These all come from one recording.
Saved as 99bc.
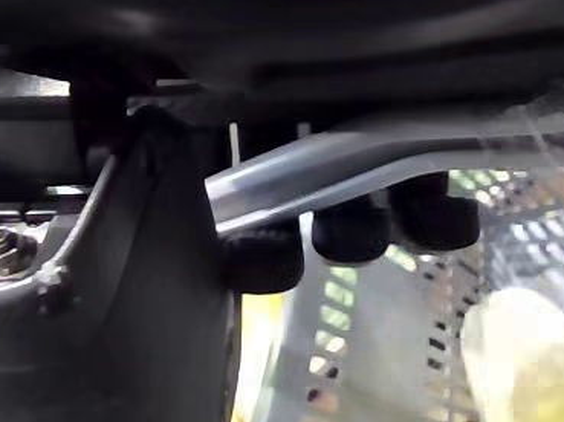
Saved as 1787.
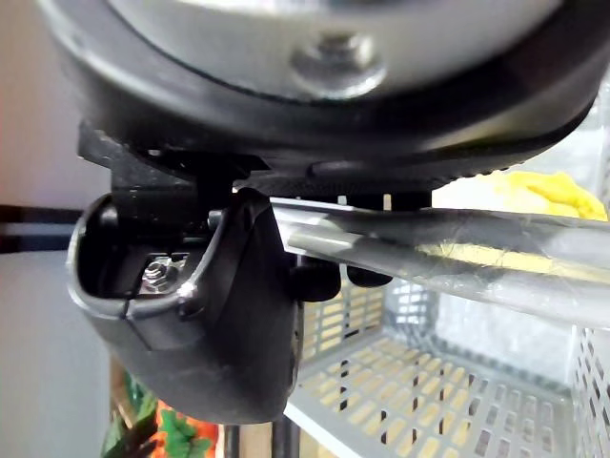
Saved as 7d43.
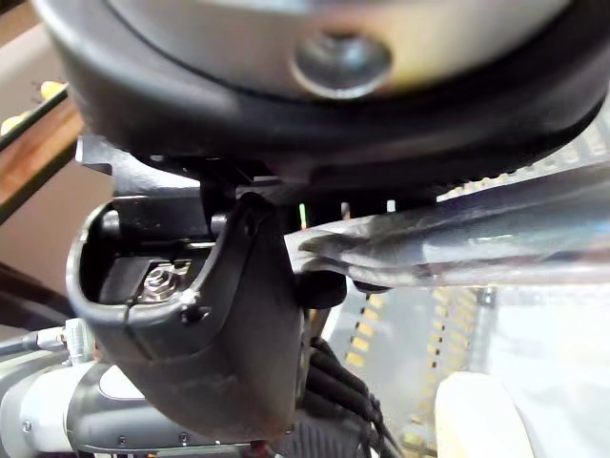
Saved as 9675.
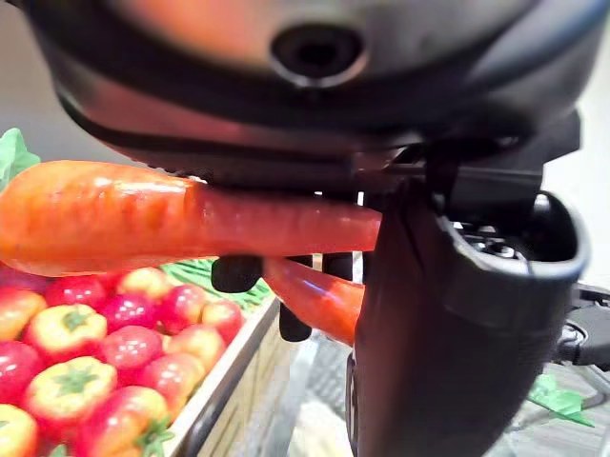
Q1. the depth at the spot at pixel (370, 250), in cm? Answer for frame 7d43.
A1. The depth is 8.5 centimetres.

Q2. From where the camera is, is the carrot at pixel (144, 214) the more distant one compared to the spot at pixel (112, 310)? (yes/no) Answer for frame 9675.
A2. No.

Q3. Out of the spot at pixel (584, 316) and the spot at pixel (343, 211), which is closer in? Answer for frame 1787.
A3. Looks like the spot at pixel (584, 316).

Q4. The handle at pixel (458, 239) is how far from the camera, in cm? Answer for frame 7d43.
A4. 6.8 centimetres from the camera.

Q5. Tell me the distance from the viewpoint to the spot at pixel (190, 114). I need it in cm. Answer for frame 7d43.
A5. Its depth is about 4.8 centimetres.

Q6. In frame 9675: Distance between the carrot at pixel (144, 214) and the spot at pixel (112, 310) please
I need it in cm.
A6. Somewhere around 37.7 centimetres.

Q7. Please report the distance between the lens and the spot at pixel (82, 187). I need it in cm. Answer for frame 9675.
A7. It's about 7.5 centimetres away.

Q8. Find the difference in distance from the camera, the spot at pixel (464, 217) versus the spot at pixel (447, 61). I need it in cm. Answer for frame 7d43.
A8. I'd say 2.5 centimetres.

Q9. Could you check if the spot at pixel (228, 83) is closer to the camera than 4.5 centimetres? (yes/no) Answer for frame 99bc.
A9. No.

